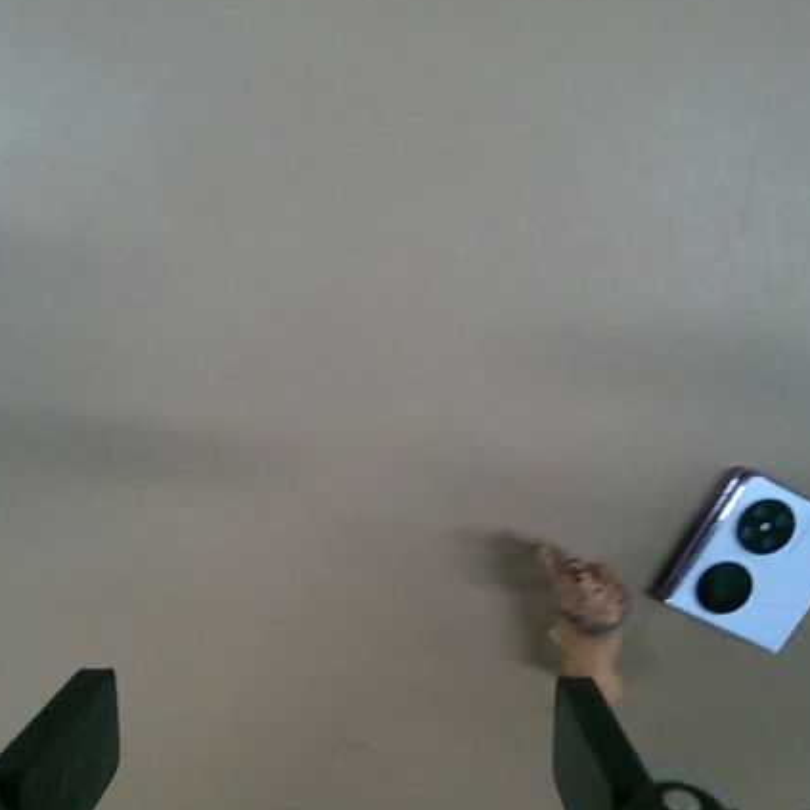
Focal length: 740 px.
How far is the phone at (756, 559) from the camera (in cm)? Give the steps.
Physical size ≈ 8.6 cm
Opposite edges: (711, 625), (801, 494)
Apparent size = sqrt((801 - 711)^2 + (625 - 494)^2) = 159 px
Distance = focal length * physical size / apparent size = 740 * 8.6 / 159 = 40.0 cm
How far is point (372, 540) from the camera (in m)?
0.41
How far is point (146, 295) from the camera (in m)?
0.37
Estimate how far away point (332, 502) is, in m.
0.40
